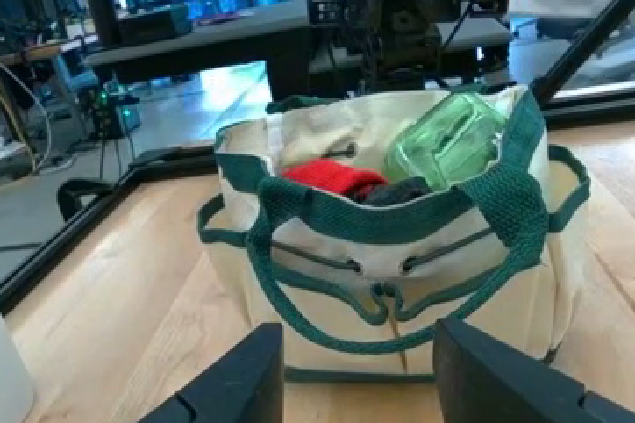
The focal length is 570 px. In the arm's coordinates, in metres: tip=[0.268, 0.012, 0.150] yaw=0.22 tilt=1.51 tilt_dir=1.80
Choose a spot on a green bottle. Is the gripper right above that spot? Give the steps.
Green bottle: pixel (448, 134)
Going straight down, the gripper lands: below the image
Gap right in the image: about 0.066 m
Gap up in the image: about 0.209 m
Image right, in the arm's axes = (cos(yaw), sin(yaw)) = (cos(0.22), sin(0.22)) = (0.976, 0.218)
Image up, in the arm's axes = (-sin(yaw), cos(yaw)) = (-0.218, 0.976)
Move = gap right * image right + gap up * image up = 0.066 * (0.976, 0.218) + 0.209 * (-0.218, 0.976) = (0.019, 0.218) m
New position = tip + move = (0.268, 0.012) + (0.019, 0.218) = (0.287, 0.230) m
Length of the move = sqrt(0.019^2 + 0.218^2) = 0.219 m
Lined up (within 0.02 m)? 0.219 >= 0.02, so no
